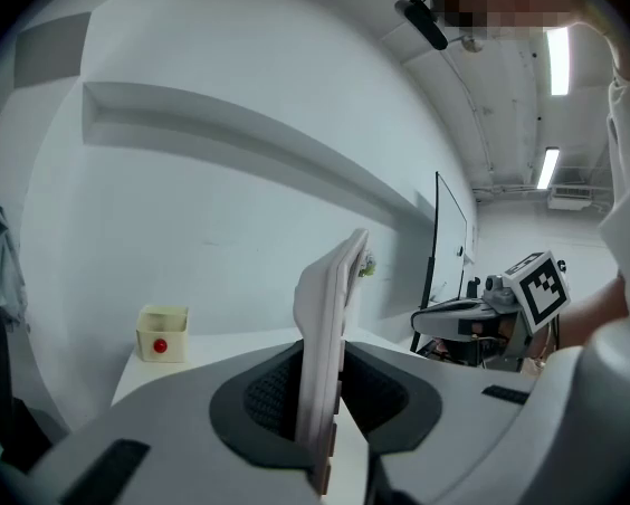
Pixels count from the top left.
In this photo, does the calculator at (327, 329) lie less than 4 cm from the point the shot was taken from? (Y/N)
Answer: N
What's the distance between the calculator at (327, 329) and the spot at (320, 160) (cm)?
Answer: 79 cm
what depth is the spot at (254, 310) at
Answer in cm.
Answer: 64 cm
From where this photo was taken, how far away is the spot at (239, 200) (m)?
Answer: 0.59 m
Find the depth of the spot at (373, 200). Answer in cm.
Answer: 102 cm
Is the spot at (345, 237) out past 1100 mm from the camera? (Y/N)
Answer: N
